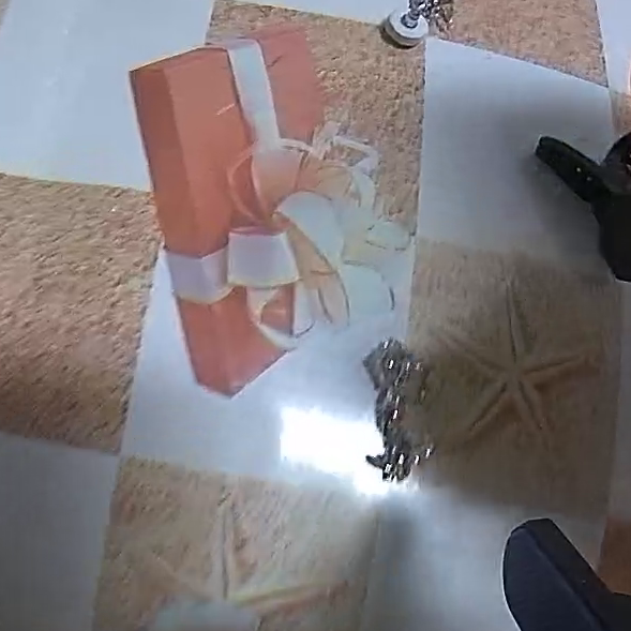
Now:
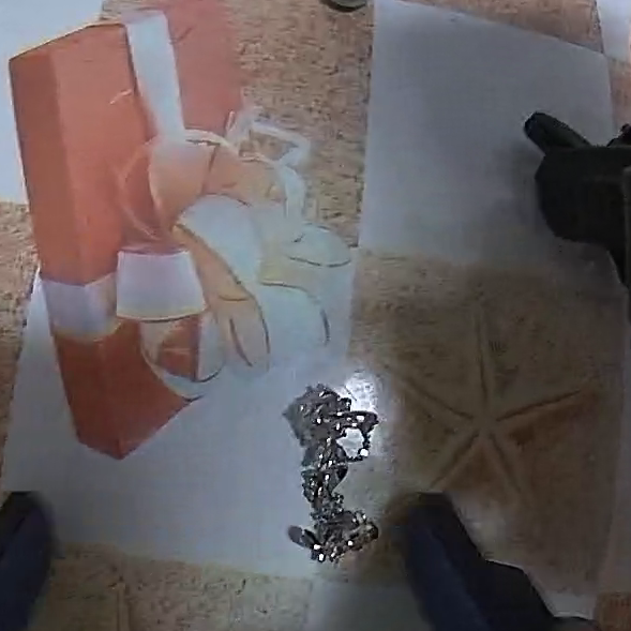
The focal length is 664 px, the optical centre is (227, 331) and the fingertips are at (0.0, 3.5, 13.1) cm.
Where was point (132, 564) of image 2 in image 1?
[238, 483]
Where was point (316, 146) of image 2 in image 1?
[383, 156]
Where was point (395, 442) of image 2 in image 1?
[446, 387]
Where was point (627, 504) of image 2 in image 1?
[627, 448]
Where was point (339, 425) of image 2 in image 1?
[403, 372]
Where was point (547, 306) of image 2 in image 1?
[559, 287]
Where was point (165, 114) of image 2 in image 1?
[263, 124]
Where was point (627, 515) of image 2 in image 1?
[627, 458]
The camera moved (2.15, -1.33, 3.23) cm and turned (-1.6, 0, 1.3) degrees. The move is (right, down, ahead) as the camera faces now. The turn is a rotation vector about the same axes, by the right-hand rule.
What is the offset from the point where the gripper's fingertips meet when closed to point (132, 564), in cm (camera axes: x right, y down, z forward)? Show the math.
In image 1: (238, 483)
Lens distortion: large, but it mostly cancels out here
With the camera's turn undone = (238, 483) rotated by (1.6, 0, -1.3) degrees = (241, 463)
Disparity in x = 241 - 132 = 109 px
Pixels from centre = 241 - 227 = 14 px
Depth = (focal length × move right - pixels from centre × move ahead) / disparity = (664 × 2.15 - 14 × 3.23) / 109 = (1427.6 - 45.22) / 109 = 1382.38 / 109 = 12.7 cm
Right of the camera ≈ -1.9 cm
Down from the camera ≈ 4.7 cm
Offset = (right, down, depth) - fingertips = (-1.9, 4.7, 12.7) - (0.0, 3.5, 13.1) = (-1.9, 1.2, -0.4) cm
Between the fingers? maybe
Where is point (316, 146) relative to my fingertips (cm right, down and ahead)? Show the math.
In image 1: (383, 156)
Lens distortion: too large to triangulate
Depth by eye ≈ 13.5 cm
Right of the camera ≈ 1.9 cm
Down from the camera ≈ -3.9 cm
Offset = (right, down, depth) - fingertips = (1.9, -3.9, 13.5) - (0.0, 3.5, 13.1) = (1.9, -7.4, 0.4) cm
Between the fingers? no
